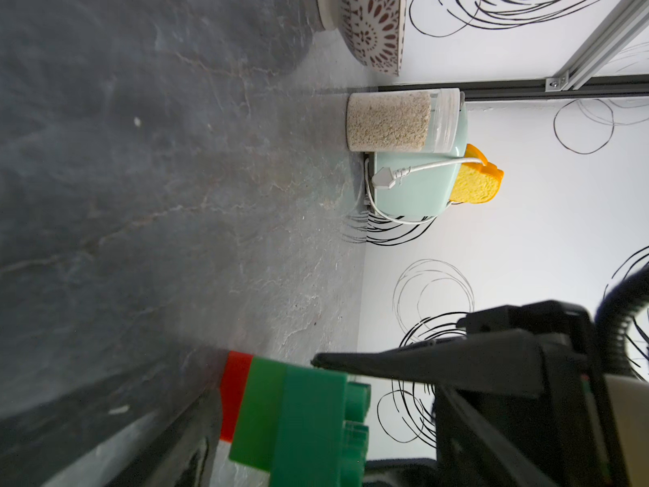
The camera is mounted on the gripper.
Can you tell how far pixel (160, 70) is from the camera in m? No need to be exact.

0.08 m

how far is it pixel (450, 19) to pixel (160, 70)
Use m. No need to be exact.

0.60 m

Which of these is closer to the viewer: pixel (548, 351) or pixel (521, 24)?

pixel (548, 351)

Find the distance between pixel (133, 213) and the camera. Use m. No need to be exact.

0.07 m

Please report the distance between the lens and pixel (428, 143). Use m. No need to be exact.

0.32 m

Taking depth into account, what's the distance between pixel (428, 143) and pixel (521, 24) in m? No need to be exact.

0.39 m

